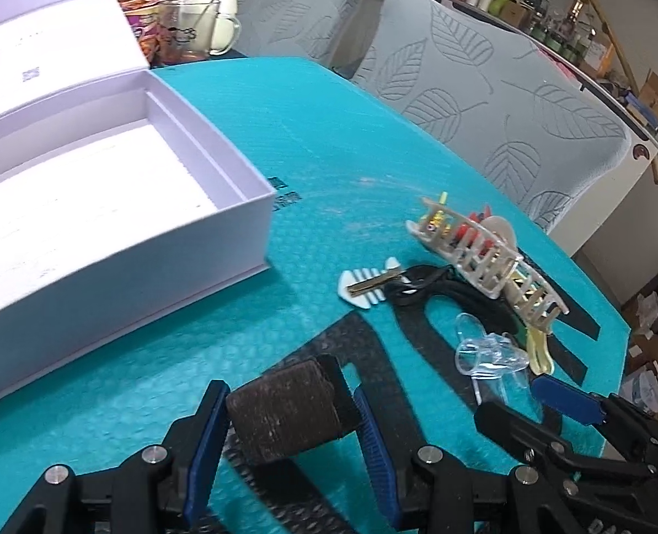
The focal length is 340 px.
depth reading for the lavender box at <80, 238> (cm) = 17.6
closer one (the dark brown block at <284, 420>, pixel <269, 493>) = dark brown block at <284, 420>
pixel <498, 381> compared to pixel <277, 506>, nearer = pixel <277, 506>
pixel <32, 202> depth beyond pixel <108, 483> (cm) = 12.5
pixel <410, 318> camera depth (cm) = 21.0
